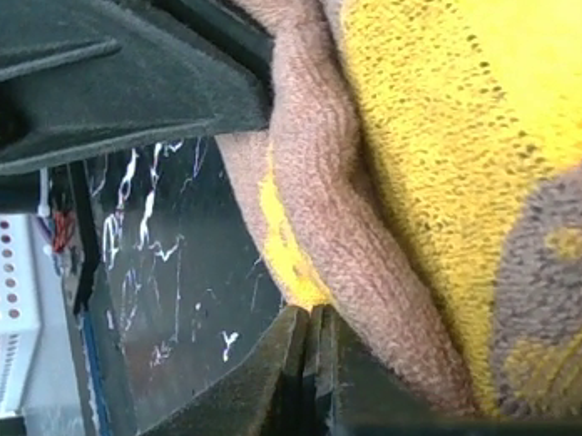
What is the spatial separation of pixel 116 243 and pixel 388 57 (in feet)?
0.904

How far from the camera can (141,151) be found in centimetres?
32.9

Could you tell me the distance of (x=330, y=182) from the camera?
0.423 ft

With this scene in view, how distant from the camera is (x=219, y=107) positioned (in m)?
0.158

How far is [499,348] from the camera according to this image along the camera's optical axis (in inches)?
3.84

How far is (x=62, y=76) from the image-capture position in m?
0.172

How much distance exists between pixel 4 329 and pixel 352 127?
588mm

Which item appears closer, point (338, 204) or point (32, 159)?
point (338, 204)

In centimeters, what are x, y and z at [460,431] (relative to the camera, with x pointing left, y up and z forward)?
(-0.8, -1.0, 3.3)

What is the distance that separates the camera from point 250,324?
221 millimetres

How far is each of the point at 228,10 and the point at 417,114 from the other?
61mm

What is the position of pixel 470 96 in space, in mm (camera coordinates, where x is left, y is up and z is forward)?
(-26, 17, 102)

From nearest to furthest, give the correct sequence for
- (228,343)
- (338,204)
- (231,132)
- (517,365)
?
(517,365)
(338,204)
(231,132)
(228,343)

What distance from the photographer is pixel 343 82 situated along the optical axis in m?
0.137

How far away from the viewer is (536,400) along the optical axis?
0.093 meters

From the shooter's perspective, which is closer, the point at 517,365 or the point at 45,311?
the point at 517,365

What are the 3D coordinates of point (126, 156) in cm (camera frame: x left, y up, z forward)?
(7.8, 2.9, 35.4)

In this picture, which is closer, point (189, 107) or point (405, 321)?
point (405, 321)

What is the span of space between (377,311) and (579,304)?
3.7cm

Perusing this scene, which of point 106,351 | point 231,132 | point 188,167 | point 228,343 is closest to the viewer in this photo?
point 231,132

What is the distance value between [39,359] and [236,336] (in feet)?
1.748

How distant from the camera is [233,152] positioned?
177mm
